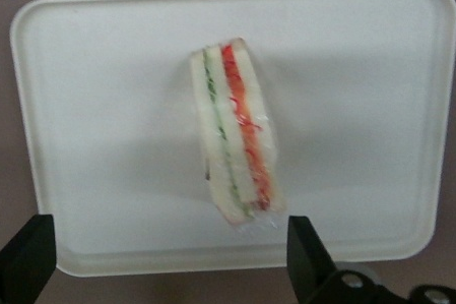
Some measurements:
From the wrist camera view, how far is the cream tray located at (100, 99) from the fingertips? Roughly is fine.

0.21 m

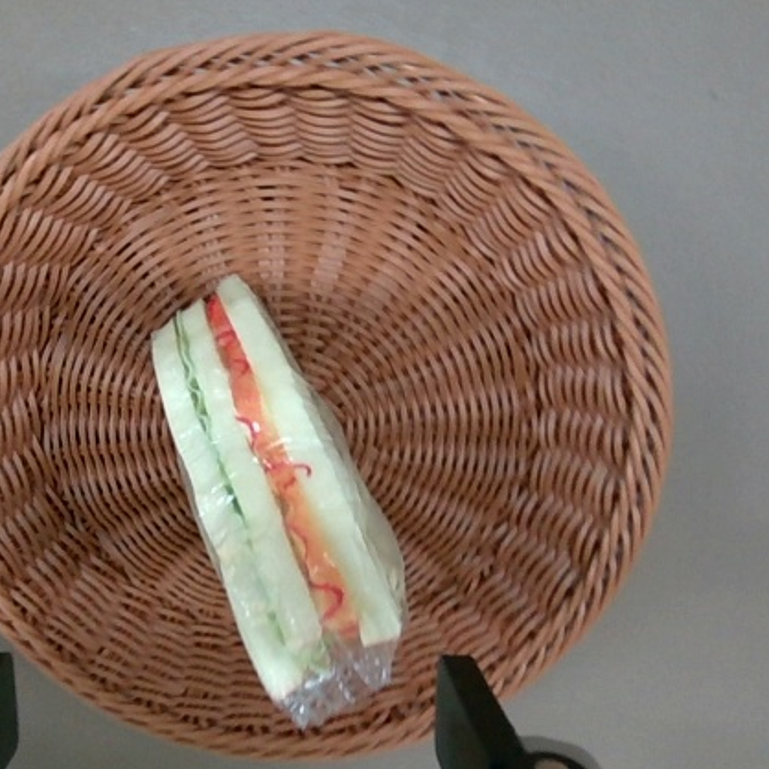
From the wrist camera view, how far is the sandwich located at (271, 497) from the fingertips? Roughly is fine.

0.08 m

